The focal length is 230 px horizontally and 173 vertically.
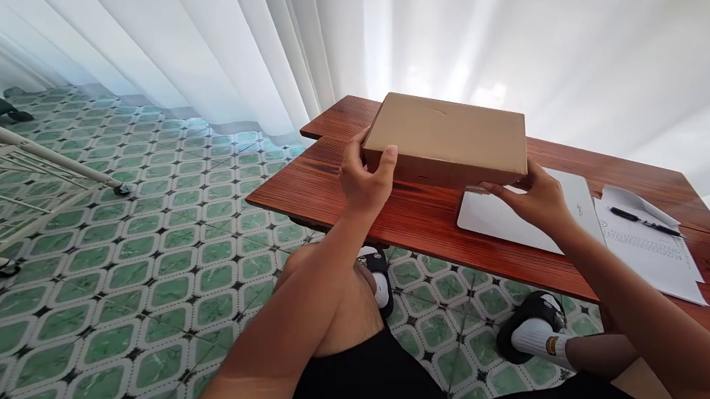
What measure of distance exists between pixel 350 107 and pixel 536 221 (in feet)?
1.967

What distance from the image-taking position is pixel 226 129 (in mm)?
1182

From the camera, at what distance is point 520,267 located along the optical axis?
33.1cm

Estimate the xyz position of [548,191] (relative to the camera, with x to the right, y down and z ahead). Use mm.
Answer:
(235, -10, 237)

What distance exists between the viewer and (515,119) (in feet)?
0.900

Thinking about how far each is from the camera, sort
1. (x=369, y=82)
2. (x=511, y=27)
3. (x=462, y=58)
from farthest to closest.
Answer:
(x=369, y=82), (x=462, y=58), (x=511, y=27)

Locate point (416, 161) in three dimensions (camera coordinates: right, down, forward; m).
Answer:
(0.114, -0.093, 0.414)

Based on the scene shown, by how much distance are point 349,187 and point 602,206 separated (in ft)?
1.738

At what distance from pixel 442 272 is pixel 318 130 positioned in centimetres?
72.7

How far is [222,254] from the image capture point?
95.3cm

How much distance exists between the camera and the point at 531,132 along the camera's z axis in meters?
0.505

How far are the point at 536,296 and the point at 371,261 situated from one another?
570mm

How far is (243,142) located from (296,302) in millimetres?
1203

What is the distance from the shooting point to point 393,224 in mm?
403

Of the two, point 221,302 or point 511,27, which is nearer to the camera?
point 511,27

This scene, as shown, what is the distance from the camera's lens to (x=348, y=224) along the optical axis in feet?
0.975

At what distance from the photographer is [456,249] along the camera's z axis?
0.362 metres

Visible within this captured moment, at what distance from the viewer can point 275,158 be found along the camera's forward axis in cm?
119.8

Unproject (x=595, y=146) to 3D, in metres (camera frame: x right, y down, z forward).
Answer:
(0.640, -0.182, 0.467)

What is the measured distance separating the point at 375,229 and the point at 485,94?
0.515m

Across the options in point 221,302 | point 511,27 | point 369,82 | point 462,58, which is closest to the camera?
point 511,27

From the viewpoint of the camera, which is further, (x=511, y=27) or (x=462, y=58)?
(x=462, y=58)
